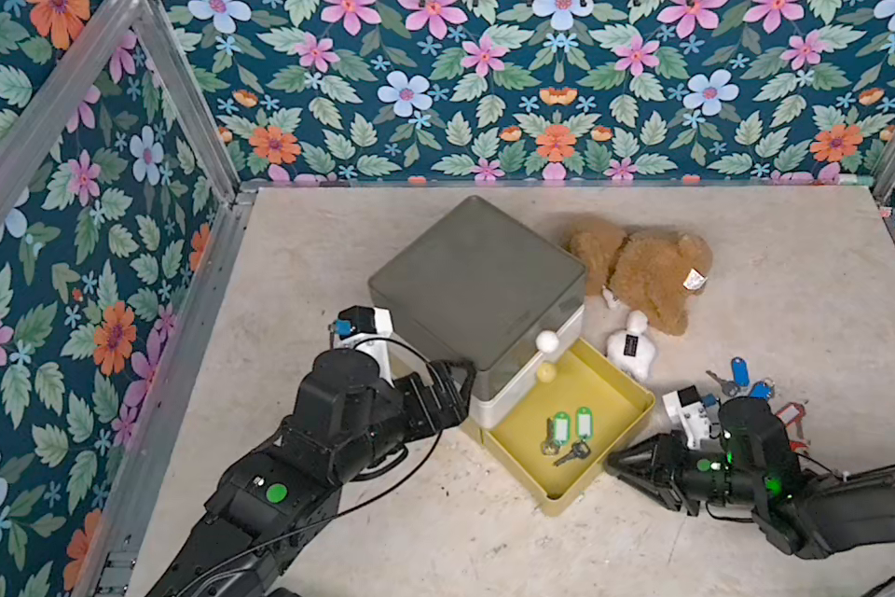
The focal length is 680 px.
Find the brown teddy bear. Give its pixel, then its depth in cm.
(651, 272), 97.0 cm
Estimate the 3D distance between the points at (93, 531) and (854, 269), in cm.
118.7
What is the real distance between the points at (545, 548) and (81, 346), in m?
0.649
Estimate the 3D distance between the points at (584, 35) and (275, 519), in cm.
80.0
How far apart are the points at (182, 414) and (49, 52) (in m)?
0.496
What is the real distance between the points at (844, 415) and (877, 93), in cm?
52.8
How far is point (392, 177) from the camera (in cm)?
126.2
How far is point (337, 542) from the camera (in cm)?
85.0
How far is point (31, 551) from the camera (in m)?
0.786
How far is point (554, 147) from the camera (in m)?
1.215
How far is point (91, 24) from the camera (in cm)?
87.7
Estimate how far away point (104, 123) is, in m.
0.930
